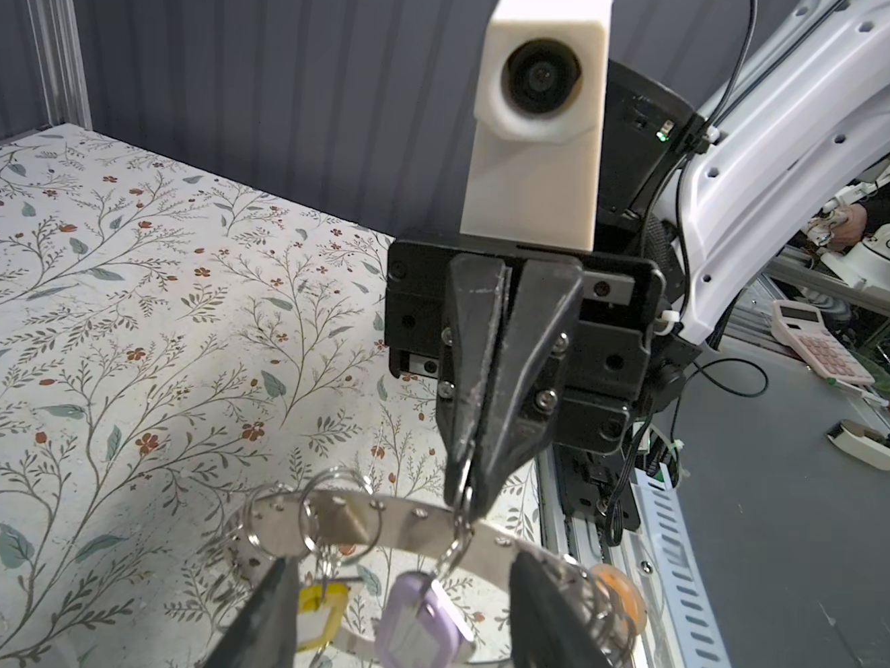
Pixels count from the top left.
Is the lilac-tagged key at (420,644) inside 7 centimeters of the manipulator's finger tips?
Yep
